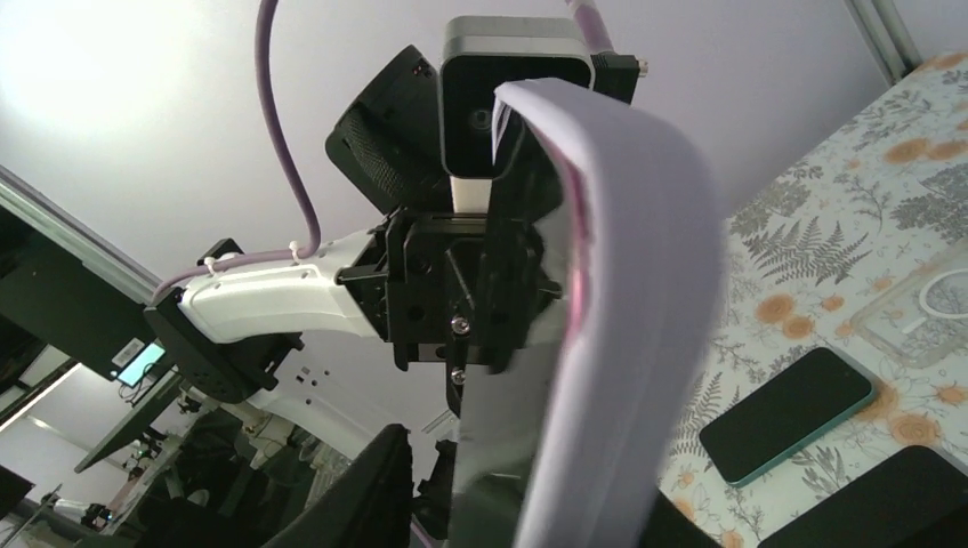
- left shift needed to align gripper with the phone seen at (817, 391)?
- No.
- How far forward until the jaws are level with the phone seen at (817, 391)?
- 28.1 centimeters.
